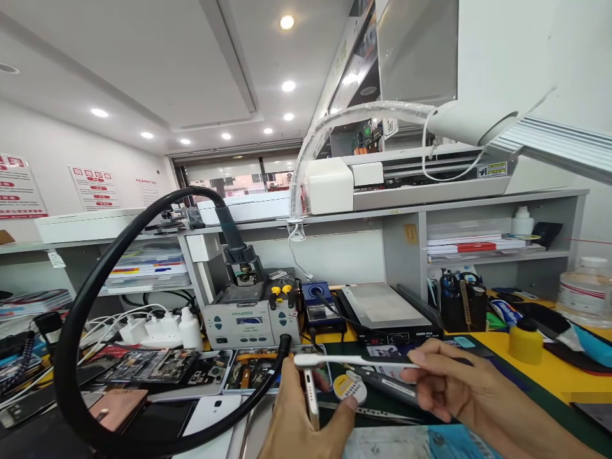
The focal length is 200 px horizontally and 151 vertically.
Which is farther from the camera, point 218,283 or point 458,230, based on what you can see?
point 218,283

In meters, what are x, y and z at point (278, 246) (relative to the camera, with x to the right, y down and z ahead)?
(-0.098, 0.079, 0.699)

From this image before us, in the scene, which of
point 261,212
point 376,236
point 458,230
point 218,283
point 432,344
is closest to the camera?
point 432,344

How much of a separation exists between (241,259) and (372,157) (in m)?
0.408

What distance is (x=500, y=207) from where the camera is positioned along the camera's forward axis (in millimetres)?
565

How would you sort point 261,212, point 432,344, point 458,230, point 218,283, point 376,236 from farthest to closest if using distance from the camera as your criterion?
point 376,236, point 218,283, point 458,230, point 261,212, point 432,344

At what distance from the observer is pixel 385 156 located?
0.461 metres

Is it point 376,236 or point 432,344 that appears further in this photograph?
point 376,236

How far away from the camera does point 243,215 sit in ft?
1.441

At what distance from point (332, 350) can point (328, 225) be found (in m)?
0.407

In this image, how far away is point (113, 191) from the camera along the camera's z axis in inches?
105.53

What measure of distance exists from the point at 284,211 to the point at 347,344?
0.396m

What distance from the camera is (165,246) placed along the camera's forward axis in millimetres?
472

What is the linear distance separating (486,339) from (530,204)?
1.415 feet

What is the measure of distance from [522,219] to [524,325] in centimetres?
34.5

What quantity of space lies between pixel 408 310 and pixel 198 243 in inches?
20.03

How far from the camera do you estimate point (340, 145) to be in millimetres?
2075

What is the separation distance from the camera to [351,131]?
1865 mm

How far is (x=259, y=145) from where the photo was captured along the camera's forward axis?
3809mm

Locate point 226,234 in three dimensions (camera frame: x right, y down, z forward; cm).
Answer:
(-16.8, 1.4, 41.1)

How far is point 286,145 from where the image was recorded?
4.077 meters

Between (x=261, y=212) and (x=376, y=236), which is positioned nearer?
(x=261, y=212)

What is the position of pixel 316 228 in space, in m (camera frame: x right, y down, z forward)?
(0.028, -0.006, 0.650)
